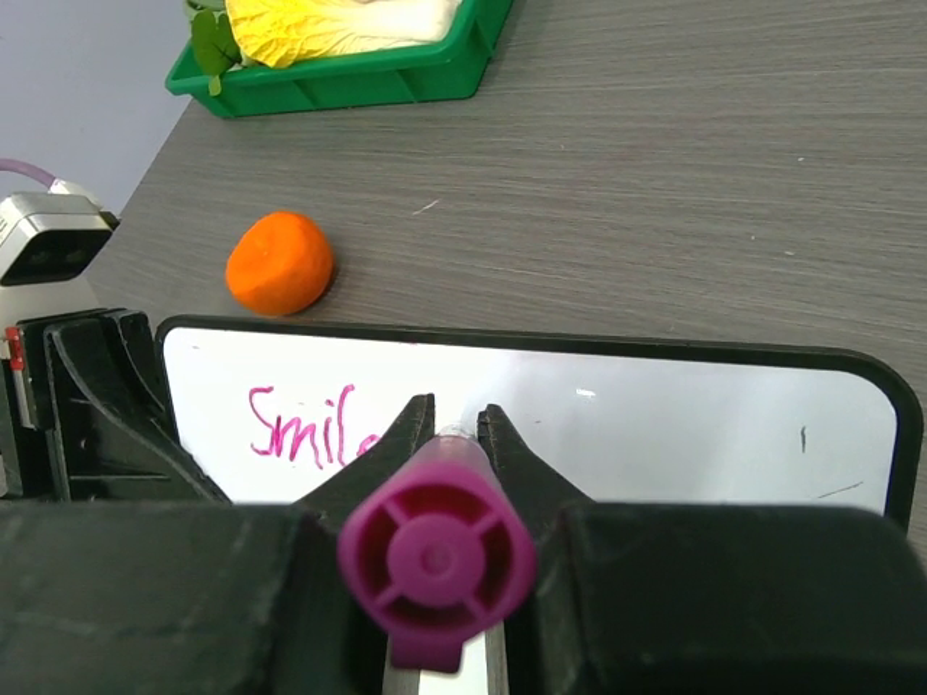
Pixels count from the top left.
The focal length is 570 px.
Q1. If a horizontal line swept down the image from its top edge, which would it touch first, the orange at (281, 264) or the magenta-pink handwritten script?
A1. The orange

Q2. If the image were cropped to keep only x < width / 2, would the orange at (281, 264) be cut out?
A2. No

